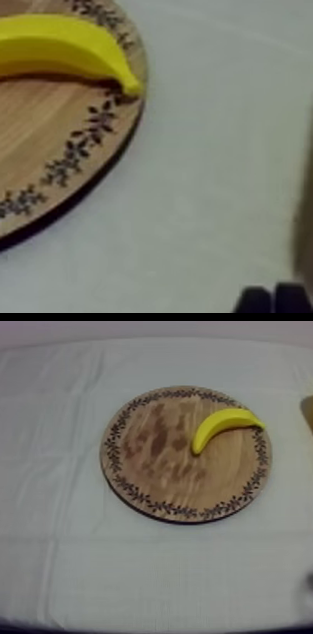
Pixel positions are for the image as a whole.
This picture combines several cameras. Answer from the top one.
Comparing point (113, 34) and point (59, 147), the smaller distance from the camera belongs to point (59, 147).
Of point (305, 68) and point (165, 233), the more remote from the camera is point (305, 68).
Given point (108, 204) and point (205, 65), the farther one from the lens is point (205, 65).
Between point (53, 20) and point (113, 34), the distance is 5 centimeters.
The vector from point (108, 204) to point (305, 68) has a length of 19 centimeters.
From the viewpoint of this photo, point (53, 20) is 38 centimeters away.
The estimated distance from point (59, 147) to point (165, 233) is 8 centimeters.
